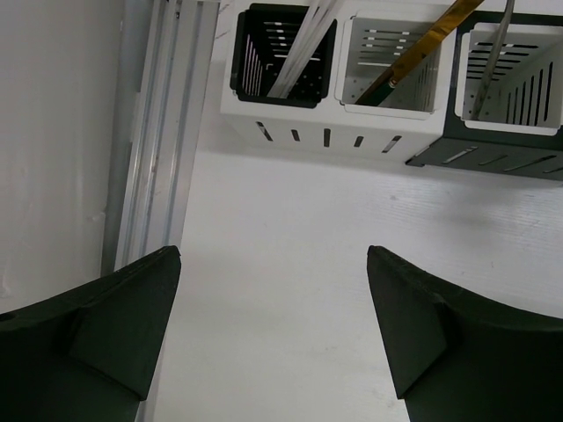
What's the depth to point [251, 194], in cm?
It's about 42.2 cm away.
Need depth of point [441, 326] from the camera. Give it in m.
Somewhere near 0.079 m.
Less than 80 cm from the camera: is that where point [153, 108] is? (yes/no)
yes
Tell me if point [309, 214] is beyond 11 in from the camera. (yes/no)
yes
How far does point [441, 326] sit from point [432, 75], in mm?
Just about 273 mm.
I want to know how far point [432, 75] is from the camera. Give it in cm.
Looks like 29.2 cm.
